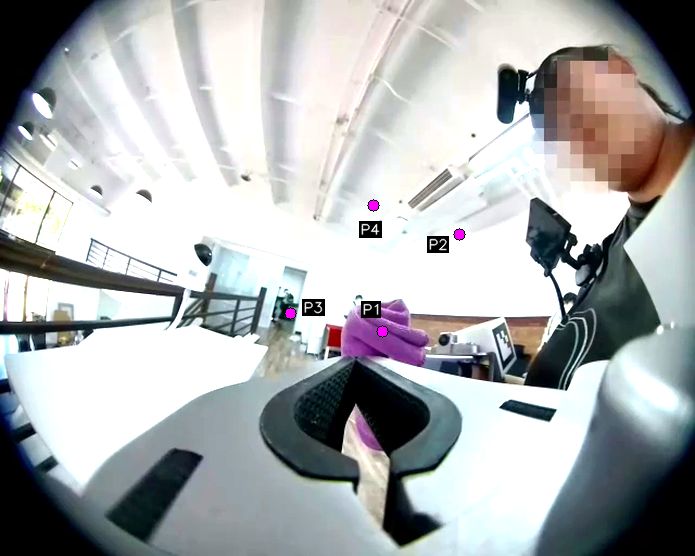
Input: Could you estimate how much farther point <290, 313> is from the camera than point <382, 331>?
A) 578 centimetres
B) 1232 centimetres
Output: A
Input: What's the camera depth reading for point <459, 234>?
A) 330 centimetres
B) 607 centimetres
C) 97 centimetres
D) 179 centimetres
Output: A
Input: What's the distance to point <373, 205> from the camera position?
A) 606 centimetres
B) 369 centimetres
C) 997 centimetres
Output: B
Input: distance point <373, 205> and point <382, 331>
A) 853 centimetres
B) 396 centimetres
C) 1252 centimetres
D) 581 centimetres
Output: B
